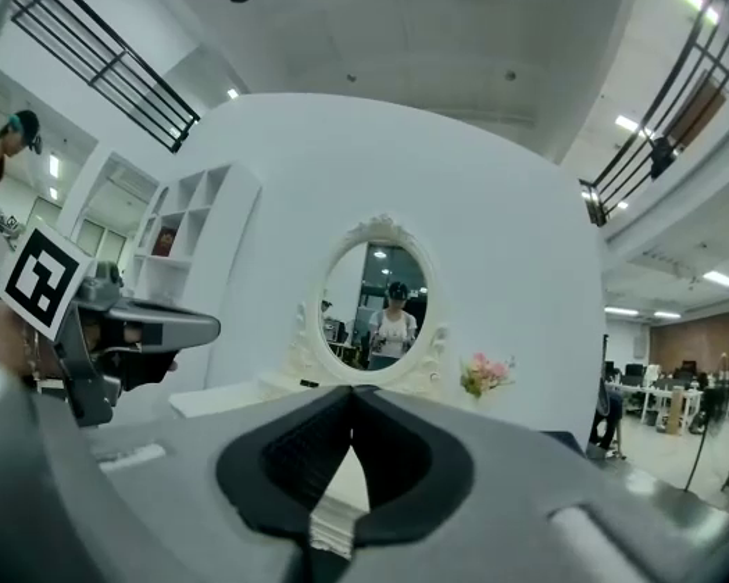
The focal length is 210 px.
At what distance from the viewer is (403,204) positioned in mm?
923

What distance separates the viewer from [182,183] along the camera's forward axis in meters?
1.17

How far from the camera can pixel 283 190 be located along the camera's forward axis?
3.693ft

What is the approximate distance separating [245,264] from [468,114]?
5.06 m

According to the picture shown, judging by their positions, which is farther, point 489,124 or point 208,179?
point 489,124

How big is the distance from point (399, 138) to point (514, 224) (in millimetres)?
796

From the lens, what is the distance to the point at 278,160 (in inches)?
48.12

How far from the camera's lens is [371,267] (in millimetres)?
915

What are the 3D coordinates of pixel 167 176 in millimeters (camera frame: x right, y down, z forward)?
(-2425, -1390, 1746)

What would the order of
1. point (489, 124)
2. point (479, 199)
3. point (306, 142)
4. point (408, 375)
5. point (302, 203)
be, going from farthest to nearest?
point (489, 124), point (306, 142), point (302, 203), point (479, 199), point (408, 375)

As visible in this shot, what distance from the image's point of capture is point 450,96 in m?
3.08

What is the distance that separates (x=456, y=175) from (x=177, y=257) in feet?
5.18

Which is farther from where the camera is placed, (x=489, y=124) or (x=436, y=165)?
(x=489, y=124)

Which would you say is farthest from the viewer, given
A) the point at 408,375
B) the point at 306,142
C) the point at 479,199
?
the point at 306,142

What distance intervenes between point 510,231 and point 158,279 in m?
2.19

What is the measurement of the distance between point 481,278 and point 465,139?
2.709 feet

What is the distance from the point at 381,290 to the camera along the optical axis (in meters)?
0.88

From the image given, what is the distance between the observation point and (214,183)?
1.10 metres

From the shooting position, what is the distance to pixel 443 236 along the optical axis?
84.7 centimetres

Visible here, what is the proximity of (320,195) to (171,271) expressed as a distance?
1.26 m

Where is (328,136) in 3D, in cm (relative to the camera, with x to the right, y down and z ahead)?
(-23.2, -102.9, 117.4)

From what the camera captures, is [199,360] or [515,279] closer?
[515,279]

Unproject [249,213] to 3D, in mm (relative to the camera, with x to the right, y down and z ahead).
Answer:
(-722, -489, 1151)
